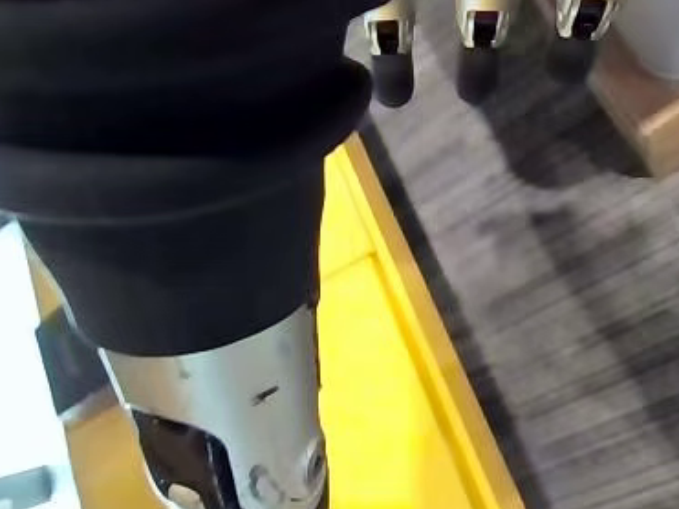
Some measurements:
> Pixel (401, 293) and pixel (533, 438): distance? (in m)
Approx. 0.253 metres.
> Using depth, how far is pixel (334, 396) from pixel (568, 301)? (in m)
Approx. 0.285 metres.
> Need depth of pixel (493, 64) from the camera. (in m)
Approx. 0.179 metres.
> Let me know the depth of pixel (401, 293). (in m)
Approx. 0.508 metres.
